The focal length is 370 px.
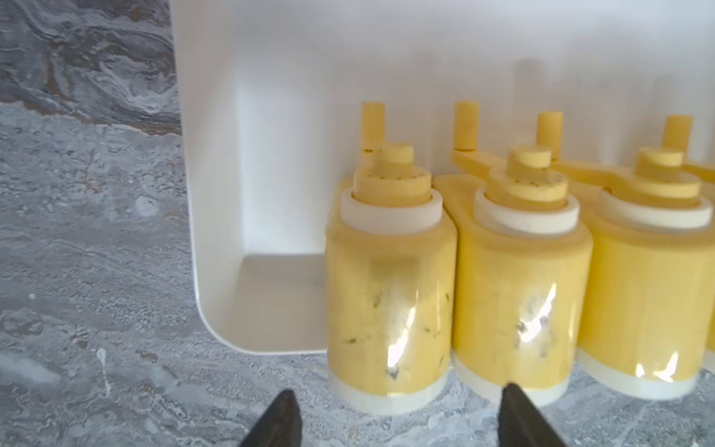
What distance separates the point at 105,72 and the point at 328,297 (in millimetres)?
144

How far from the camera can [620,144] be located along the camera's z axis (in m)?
0.178

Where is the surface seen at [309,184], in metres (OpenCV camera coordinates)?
(-0.023, -0.019, 0.189)

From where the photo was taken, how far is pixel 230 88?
0.172 metres

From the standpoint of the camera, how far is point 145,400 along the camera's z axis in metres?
0.234

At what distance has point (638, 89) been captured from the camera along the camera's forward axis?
0.552 feet

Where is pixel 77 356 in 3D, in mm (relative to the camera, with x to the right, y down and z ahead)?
(-150, 66, 224)

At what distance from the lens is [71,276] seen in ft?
0.687

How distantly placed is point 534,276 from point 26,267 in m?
0.241

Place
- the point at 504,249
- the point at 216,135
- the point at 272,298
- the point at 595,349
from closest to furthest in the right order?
the point at 504,249 → the point at 595,349 → the point at 216,135 → the point at 272,298

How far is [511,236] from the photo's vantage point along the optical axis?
0.113m

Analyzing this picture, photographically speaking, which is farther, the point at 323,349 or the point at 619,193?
the point at 323,349

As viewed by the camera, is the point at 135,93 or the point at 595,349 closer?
the point at 595,349

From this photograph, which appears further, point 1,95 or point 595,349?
point 1,95

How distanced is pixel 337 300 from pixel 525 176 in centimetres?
7.2

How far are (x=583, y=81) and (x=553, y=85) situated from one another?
0.61 inches

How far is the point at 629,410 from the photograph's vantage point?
0.240m

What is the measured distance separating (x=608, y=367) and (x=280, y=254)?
15.5cm

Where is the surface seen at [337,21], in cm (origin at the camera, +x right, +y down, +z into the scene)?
(-0.9, -8.6, 16.3)

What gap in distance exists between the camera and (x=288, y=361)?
22.5 centimetres

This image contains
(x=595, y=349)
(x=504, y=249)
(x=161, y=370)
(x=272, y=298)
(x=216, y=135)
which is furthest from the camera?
(x=161, y=370)

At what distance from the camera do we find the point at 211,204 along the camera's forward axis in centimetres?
16.5

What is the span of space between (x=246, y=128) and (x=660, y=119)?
0.695ft
